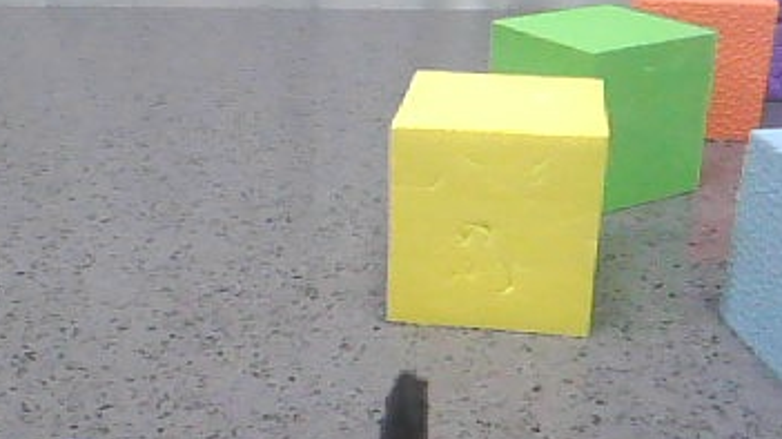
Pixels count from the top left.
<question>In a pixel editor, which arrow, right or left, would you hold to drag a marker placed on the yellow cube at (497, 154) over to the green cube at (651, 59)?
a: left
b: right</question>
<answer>b</answer>
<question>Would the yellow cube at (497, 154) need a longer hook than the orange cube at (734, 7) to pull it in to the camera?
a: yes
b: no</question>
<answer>b</answer>
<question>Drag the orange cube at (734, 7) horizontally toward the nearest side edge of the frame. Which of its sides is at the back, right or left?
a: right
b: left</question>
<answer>b</answer>
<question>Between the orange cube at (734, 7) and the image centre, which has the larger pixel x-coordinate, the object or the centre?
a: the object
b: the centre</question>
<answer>a</answer>
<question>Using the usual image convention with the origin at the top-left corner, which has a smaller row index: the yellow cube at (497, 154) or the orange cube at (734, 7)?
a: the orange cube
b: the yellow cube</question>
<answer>a</answer>
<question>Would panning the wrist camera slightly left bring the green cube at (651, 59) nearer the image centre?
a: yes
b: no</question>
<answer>b</answer>
